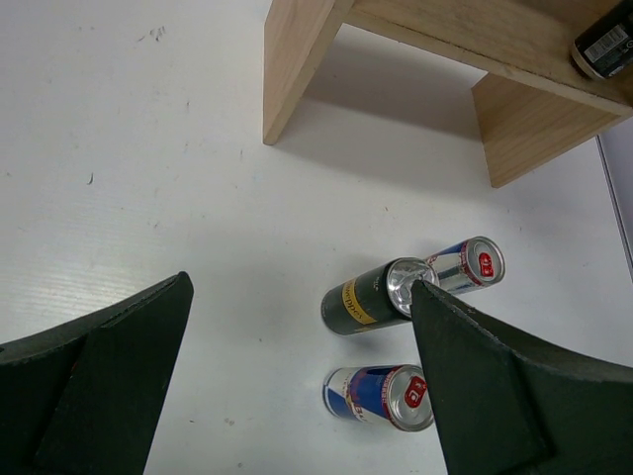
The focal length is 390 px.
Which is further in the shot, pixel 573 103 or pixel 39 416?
pixel 573 103

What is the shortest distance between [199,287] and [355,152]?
283mm

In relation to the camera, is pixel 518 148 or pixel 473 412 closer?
pixel 473 412

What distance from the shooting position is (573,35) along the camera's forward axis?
0.443m

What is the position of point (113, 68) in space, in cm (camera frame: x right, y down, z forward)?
(-23.3, -19.8, 44.2)

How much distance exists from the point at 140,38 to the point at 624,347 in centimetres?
86.0

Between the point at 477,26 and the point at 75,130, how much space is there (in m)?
0.422

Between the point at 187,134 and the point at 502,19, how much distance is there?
363 millimetres

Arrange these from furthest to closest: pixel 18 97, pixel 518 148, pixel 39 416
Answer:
pixel 518 148 > pixel 18 97 > pixel 39 416

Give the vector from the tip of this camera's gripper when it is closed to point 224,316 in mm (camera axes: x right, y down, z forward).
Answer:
(-90, 62, 257)

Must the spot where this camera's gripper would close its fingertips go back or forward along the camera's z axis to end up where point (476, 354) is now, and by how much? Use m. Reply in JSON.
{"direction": "back", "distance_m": 0.059}

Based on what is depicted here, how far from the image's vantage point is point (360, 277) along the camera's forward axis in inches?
14.83

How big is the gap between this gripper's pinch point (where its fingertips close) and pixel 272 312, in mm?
288

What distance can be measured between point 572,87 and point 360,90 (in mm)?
278

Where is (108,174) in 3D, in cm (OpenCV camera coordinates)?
(-21.8, -6.9, 40.5)

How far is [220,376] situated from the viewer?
0.387 m

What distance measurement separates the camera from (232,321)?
409 mm

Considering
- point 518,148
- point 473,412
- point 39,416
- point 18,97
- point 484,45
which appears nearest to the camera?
point 39,416

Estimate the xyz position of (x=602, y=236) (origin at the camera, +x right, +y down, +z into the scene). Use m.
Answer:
(0.535, -0.008, 0.712)

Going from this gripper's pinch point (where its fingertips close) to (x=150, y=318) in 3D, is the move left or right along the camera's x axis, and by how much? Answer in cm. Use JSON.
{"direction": "left", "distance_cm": 4.3}

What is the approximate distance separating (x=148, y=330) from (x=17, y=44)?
0.464 metres

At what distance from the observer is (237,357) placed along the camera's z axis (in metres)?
0.399

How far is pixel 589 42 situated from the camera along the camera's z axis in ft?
1.304

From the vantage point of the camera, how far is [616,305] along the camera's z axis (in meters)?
0.663

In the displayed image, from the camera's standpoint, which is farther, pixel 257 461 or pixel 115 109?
pixel 115 109

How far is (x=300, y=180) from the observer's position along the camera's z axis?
49.3 centimetres

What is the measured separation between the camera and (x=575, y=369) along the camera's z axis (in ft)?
0.214
